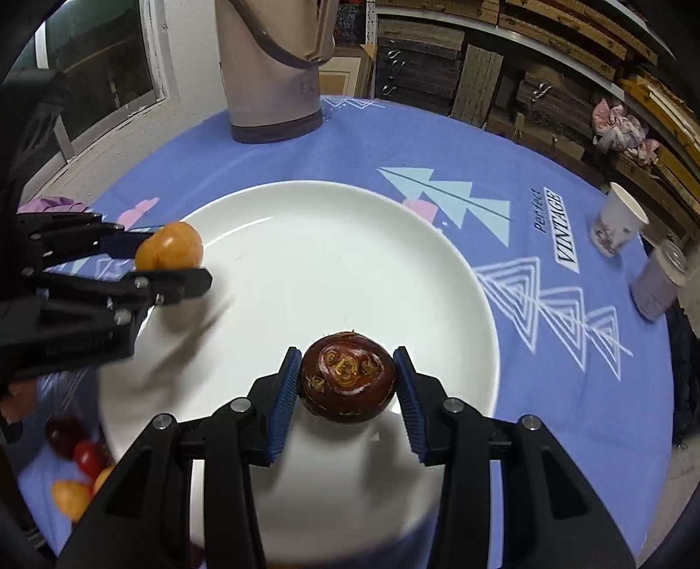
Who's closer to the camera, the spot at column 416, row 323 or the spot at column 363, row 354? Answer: spot at column 363, row 354
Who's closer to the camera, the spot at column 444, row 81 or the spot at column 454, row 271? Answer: spot at column 454, row 271
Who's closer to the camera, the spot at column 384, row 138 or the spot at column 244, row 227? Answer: spot at column 244, row 227
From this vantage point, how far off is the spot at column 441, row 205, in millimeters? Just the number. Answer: 257
